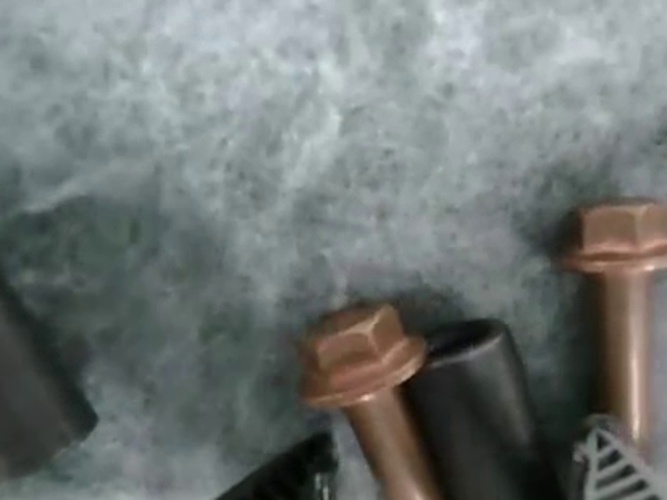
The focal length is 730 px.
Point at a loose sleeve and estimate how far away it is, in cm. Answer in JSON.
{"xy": [491, 431], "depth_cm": 11.4}
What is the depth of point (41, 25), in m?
0.102
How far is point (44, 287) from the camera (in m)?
0.107
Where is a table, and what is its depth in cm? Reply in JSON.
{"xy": [338, 92], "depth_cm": 11.0}
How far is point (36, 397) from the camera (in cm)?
9.9
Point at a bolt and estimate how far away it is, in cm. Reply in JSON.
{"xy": [402, 479], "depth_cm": 11.7}
